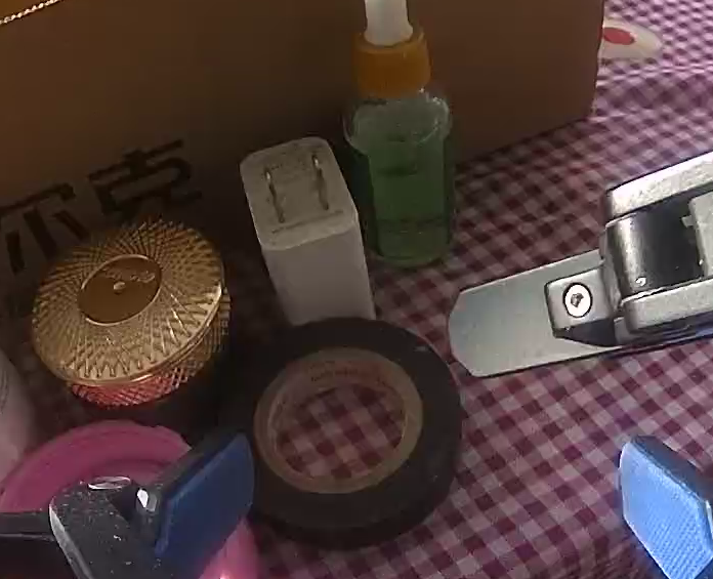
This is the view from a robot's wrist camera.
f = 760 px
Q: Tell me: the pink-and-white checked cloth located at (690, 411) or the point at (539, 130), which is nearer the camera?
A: the pink-and-white checked cloth located at (690, 411)
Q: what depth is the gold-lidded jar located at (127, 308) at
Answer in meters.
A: 0.192 meters
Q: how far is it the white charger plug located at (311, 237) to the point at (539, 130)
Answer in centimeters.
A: 12.0 centimeters
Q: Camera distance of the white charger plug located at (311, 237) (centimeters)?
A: 19.6 centimeters
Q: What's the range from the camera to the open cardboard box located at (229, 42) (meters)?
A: 0.199 meters
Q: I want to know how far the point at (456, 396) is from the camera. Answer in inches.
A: 7.8 inches
